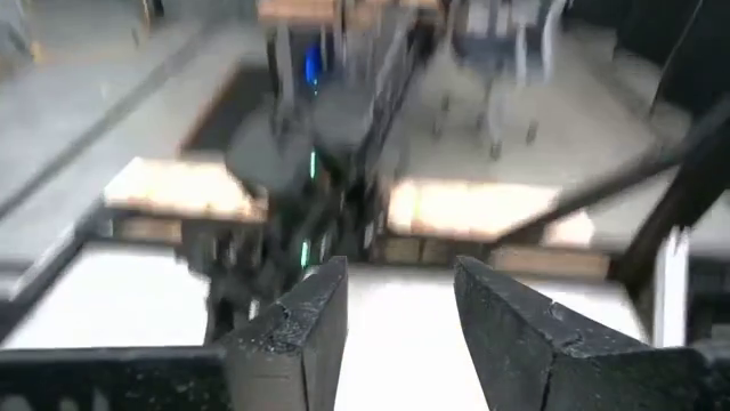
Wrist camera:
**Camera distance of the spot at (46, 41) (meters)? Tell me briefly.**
In this image, the depth of the spot at (46, 41) is roughly 3.061 m.

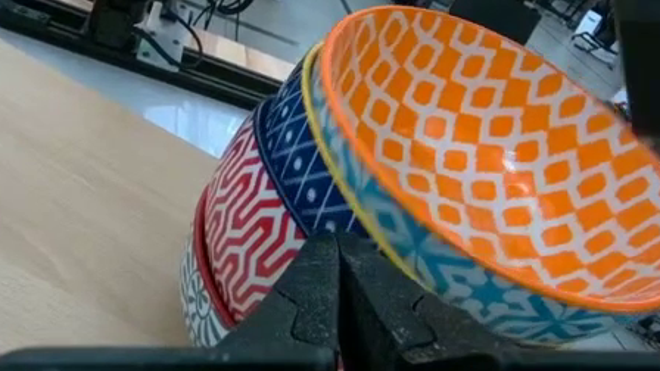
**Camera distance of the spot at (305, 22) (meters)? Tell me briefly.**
In this image, the depth of the spot at (305, 22) is roughly 3.031 m.

